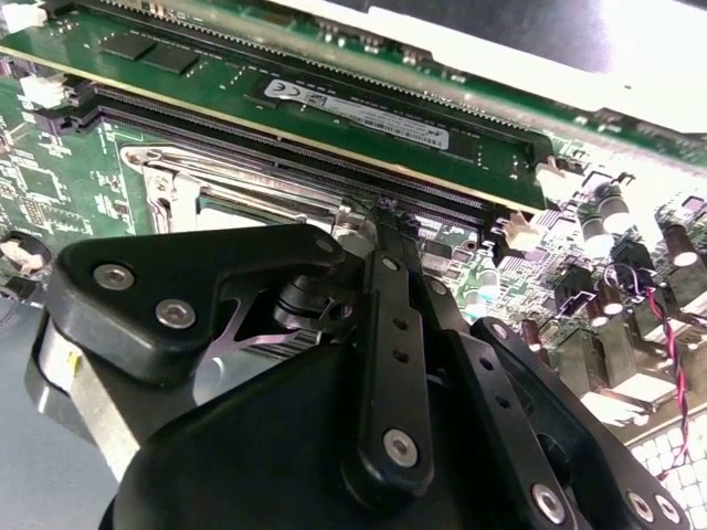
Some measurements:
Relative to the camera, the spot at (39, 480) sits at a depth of 7.5 in.
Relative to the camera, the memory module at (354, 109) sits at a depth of 4.4 in.
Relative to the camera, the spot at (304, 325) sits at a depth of 4.5 in.
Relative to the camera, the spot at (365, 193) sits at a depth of 5.7 in.
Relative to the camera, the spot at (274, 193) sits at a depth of 6.1 in.
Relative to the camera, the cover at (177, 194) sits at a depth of 6.3 in.
